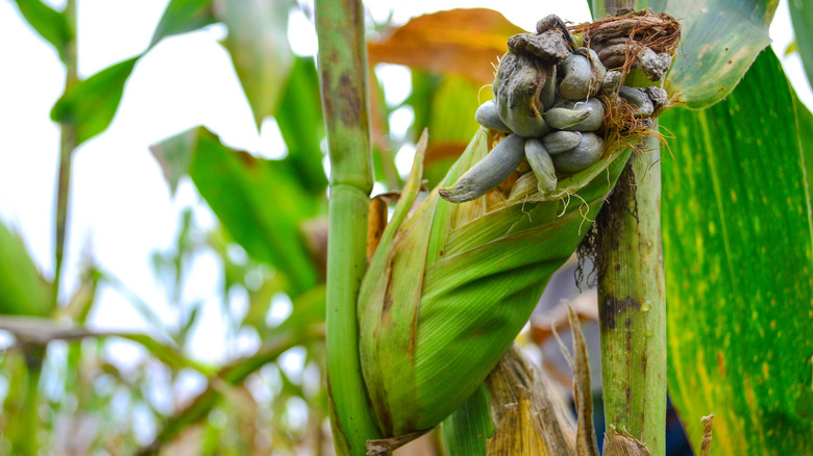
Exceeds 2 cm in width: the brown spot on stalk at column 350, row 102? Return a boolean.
False
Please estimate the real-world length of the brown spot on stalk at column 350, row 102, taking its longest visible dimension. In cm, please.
Roughly 2.1 cm.
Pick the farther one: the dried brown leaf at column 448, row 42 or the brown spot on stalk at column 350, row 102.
The dried brown leaf.
